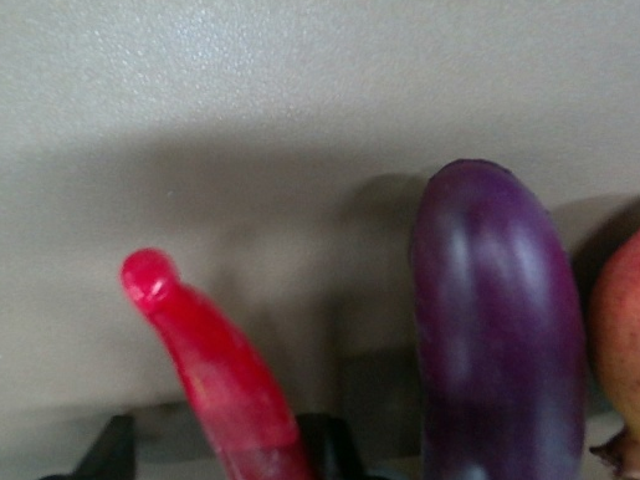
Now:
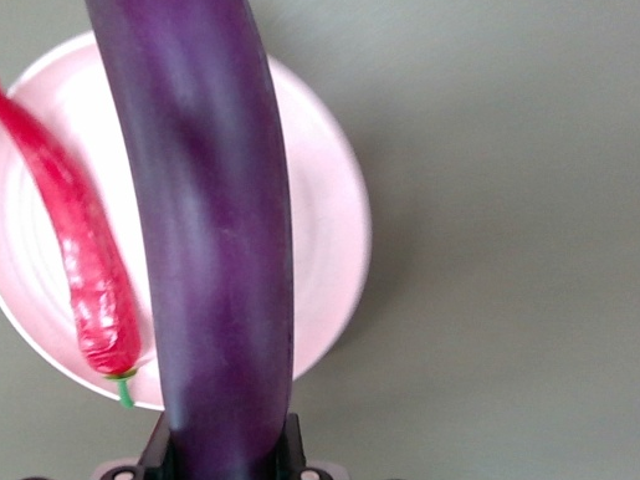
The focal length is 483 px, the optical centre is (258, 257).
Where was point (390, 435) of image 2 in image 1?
out of view
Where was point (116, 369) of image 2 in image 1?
out of view
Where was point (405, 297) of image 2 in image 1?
out of view
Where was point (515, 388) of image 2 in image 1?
out of view
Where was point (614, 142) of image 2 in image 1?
[77, 350]
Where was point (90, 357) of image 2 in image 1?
out of view
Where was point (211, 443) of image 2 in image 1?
moved
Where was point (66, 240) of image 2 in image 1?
out of view
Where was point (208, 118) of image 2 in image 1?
moved
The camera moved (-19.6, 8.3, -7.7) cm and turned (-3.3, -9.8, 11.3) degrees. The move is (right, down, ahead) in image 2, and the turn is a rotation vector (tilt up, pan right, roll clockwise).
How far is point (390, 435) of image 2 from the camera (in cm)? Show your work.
In image 1: out of view, so can't triangulate
Estimated depth ≈ 29.7 cm
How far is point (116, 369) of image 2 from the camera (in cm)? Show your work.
In image 1: out of view, so can't triangulate
Estimated depth ≈ 25.5 cm
